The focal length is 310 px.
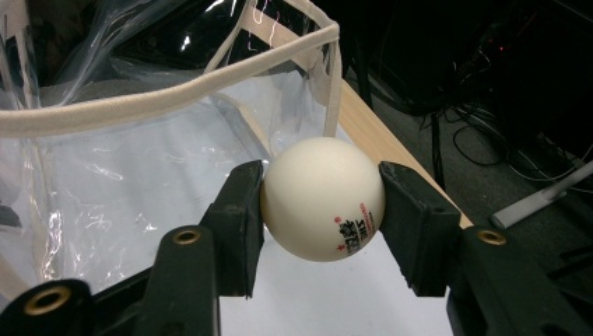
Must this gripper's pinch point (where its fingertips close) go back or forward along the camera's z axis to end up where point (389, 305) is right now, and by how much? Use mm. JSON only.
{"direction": "forward", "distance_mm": 185}

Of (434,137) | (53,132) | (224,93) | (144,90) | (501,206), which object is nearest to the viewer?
(53,132)

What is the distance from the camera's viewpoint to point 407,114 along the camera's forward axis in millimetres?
1544

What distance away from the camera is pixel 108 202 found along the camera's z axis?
1.016 ft

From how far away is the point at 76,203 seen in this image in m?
0.302

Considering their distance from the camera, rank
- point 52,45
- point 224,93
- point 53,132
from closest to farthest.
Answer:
point 53,132 → point 52,45 → point 224,93

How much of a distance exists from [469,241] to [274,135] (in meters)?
0.357

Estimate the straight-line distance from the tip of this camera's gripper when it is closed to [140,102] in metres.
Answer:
0.075

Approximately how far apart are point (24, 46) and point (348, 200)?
29.7 cm

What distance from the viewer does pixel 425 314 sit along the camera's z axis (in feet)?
0.981

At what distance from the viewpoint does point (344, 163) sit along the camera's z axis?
8.7 cm

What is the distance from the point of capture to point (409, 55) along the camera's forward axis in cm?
143.5

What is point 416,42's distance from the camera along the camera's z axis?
1377mm

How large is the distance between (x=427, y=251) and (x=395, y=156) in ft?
1.338

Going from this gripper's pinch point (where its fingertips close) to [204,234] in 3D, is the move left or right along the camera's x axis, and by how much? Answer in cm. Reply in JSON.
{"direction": "left", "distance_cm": 2.9}

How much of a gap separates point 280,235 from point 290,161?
22 mm

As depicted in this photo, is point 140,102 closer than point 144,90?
Yes

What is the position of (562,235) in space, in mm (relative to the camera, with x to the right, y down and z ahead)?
(1088, 279, 1230)

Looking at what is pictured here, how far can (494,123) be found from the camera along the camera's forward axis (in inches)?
62.98

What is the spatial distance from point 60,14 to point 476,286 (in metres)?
0.334

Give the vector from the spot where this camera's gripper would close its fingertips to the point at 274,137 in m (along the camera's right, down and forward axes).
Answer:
(-0.037, -0.046, 0.295)

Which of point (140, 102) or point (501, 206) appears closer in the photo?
point (140, 102)

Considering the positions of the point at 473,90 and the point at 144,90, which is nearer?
the point at 144,90

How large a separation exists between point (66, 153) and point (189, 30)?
19.3 centimetres

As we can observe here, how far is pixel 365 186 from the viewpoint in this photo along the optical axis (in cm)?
8.5

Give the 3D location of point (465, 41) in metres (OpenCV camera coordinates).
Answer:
(0.698, -0.521, 1.247)

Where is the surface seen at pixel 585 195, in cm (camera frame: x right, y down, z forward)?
(126.3, 12.2, 131.9)
